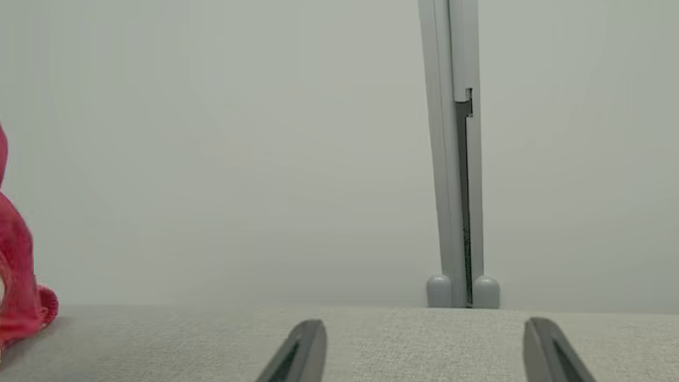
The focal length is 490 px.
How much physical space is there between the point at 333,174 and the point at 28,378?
45.5 cm

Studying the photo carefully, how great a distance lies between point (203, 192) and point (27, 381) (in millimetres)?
466

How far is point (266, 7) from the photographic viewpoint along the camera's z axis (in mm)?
707

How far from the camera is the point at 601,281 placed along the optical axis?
0.643 m

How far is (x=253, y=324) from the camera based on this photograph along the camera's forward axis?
1.387 feet

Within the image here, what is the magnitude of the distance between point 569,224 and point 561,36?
0.775ft

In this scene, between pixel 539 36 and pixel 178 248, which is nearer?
pixel 539 36

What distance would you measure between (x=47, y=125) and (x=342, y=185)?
0.498 metres

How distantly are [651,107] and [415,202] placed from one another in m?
0.325

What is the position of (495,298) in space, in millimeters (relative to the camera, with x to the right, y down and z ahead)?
(234, 160, 702)

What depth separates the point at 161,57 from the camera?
0.781 m

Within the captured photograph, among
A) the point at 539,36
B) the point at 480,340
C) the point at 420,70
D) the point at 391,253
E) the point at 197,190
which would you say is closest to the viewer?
the point at 480,340

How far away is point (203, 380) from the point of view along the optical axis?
335 mm

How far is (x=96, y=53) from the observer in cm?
81.4

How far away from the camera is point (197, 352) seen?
378 mm

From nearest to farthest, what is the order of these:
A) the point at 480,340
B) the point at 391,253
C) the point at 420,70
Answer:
the point at 480,340 < the point at 420,70 < the point at 391,253

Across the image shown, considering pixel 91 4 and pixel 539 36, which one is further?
pixel 91 4

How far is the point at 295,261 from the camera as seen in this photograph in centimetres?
80.5

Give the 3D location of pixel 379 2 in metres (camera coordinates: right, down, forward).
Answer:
(0.052, -0.228, 0.658)

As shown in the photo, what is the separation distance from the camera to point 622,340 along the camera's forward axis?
12.14 inches

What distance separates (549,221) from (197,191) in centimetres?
54.1

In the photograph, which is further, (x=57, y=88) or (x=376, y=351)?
(x=57, y=88)

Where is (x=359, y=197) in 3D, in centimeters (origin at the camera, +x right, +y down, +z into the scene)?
(3.0, 1.1, 73.8)
